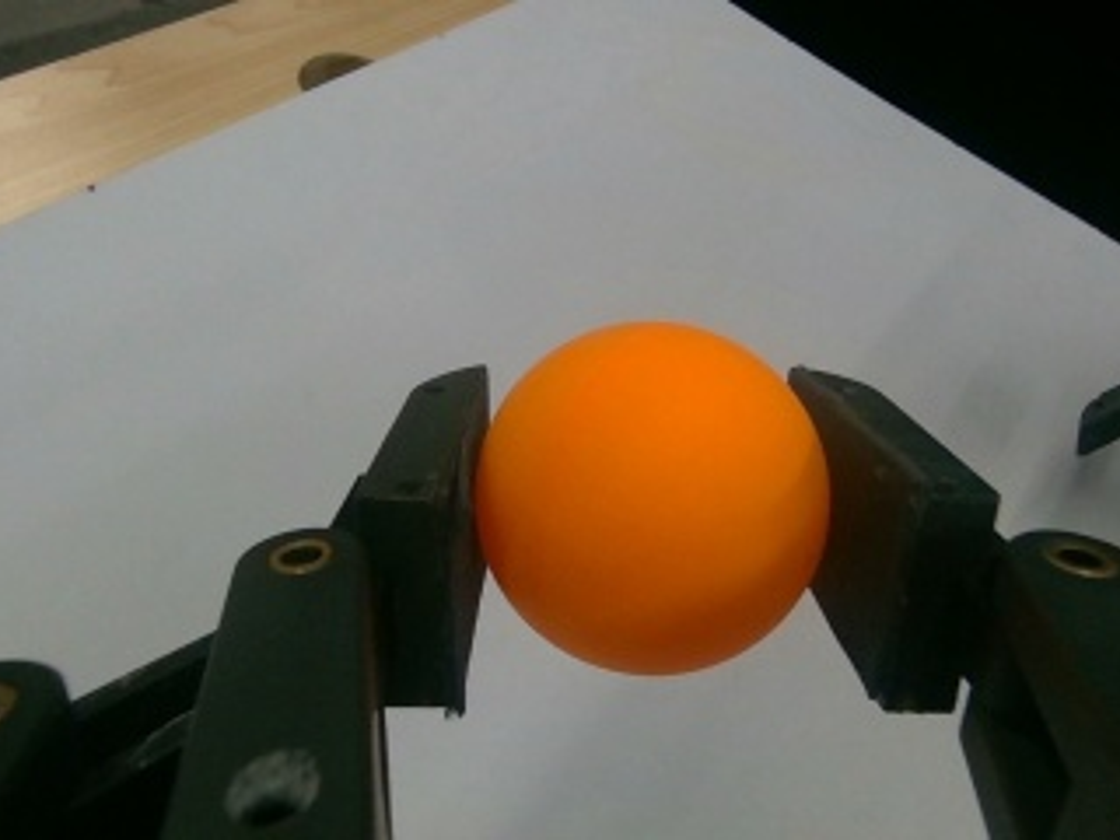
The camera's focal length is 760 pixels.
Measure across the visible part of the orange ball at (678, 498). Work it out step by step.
Real size ≈ 4.0 cm
Edge pixels: (477, 498), (827, 498)
Size in pixels = 827 − 477 = 350 px
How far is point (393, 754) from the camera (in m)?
0.21
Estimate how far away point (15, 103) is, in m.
0.34
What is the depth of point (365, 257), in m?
0.31
